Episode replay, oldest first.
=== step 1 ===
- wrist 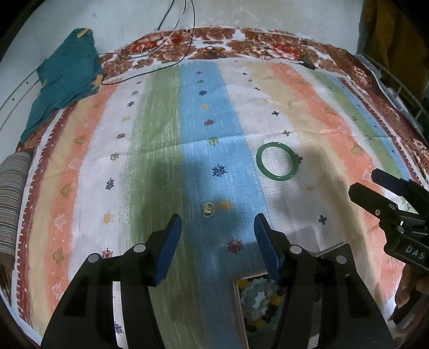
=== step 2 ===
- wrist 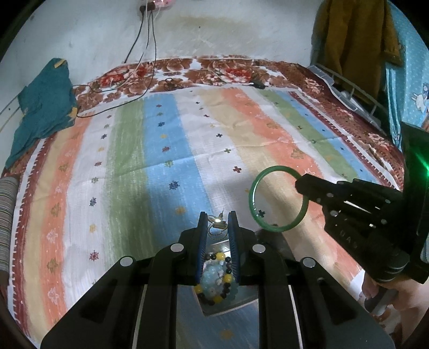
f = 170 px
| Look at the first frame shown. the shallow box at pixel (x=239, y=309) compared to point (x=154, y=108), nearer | The shallow box at pixel (x=239, y=309). |
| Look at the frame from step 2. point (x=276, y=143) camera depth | 44 centimetres. |
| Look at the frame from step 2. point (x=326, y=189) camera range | 14 centimetres. |
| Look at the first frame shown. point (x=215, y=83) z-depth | 39 centimetres. |
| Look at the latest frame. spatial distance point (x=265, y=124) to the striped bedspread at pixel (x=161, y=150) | 33 centimetres. |
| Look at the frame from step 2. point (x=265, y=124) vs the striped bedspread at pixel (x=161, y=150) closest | The striped bedspread at pixel (x=161, y=150). |
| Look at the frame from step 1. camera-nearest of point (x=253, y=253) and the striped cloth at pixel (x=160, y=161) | Point (x=253, y=253). |
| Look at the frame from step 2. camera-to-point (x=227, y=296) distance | 20 centimetres. |
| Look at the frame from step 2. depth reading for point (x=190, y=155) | 38 centimetres. |
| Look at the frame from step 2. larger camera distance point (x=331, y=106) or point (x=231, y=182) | Point (x=331, y=106). |
